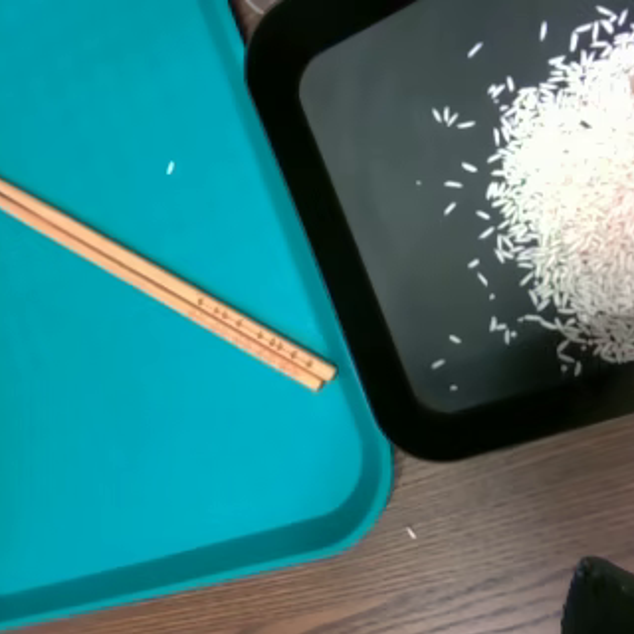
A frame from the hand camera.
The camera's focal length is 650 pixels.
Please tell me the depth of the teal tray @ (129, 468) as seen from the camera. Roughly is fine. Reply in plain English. The distance between the lens and the teal tray @ (129, 468) is 13 inches.
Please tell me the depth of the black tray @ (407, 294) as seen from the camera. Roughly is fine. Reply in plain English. The distance between the lens and the black tray @ (407, 294) is 11 inches.
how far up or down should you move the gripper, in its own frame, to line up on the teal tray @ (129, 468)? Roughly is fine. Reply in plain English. In the end effector's frame, the vertical correction needed to align with the teal tray @ (129, 468) is 5 inches down.
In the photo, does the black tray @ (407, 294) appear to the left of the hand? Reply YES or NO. NO.
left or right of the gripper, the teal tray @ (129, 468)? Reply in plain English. Horizontally, the teal tray @ (129, 468) is offset from the gripper to the left.
